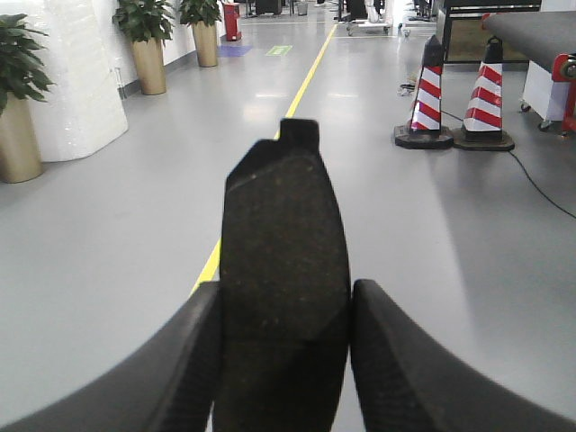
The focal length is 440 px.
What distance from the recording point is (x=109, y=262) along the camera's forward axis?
6.341ft

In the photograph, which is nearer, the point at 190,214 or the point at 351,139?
the point at 190,214

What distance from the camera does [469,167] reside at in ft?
8.52

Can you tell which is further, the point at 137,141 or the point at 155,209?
the point at 137,141

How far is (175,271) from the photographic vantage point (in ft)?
6.04

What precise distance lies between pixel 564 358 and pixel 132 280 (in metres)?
1.54

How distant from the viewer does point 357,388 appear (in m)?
0.12

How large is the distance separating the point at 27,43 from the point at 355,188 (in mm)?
2068

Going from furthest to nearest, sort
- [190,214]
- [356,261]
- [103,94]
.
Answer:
1. [103,94]
2. [190,214]
3. [356,261]

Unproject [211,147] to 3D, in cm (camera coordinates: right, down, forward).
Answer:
(-52.4, -38.7, 308.1)

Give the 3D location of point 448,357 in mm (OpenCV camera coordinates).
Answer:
(30, 28, 82)

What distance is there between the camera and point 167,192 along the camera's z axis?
2.50 meters

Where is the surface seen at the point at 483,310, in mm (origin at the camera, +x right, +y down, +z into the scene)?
(686, 373, 1558)

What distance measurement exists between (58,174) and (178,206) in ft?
3.35

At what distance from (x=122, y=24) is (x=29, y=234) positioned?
8.485 ft

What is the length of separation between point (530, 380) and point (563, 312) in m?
0.36

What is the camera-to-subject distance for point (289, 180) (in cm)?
13.4

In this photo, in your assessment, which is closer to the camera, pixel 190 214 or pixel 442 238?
pixel 442 238

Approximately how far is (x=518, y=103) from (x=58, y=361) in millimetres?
3646

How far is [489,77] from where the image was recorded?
8.976ft

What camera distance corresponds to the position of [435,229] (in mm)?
2026

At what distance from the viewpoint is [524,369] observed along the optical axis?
1.32m

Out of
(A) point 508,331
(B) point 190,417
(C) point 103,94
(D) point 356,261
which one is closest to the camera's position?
(B) point 190,417
